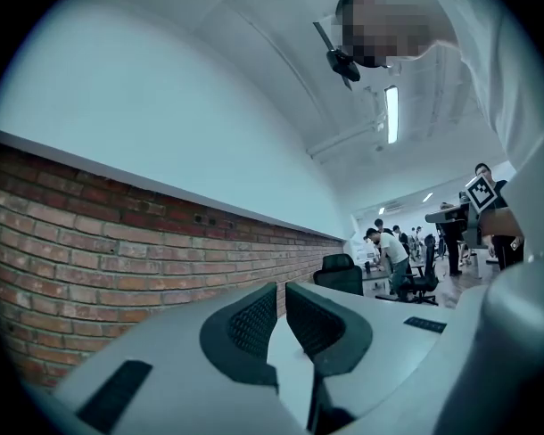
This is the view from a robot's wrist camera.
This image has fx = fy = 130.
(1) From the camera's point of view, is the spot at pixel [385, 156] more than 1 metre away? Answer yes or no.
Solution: Yes
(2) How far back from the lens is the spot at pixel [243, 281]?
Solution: About 0.71 metres.
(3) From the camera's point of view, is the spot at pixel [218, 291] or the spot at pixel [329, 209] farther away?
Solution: The spot at pixel [329, 209], it's more distant.
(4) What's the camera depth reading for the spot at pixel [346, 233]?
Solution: That's 2.90 metres.
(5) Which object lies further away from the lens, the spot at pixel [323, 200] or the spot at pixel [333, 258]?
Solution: The spot at pixel [323, 200], I'd say.
